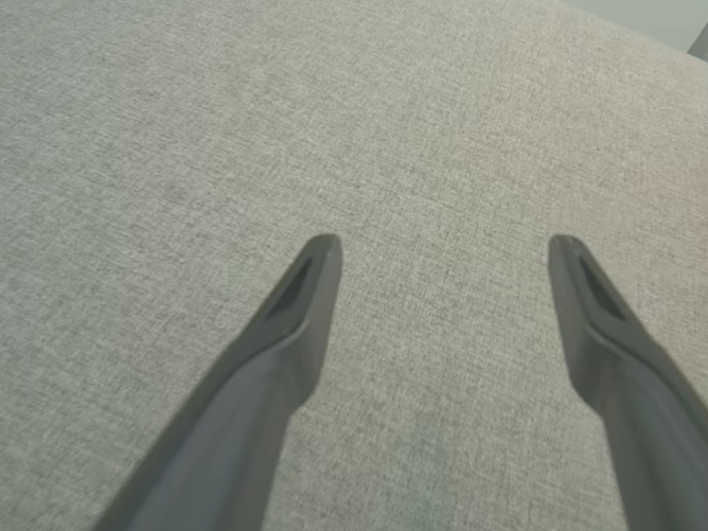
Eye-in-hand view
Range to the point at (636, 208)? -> About 8.3 in
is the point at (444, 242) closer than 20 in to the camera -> Yes
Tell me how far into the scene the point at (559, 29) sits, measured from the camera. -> About 12.3 in
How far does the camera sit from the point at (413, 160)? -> About 8.2 in
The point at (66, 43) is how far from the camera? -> About 8.8 in
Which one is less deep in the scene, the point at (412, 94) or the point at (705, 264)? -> The point at (705, 264)
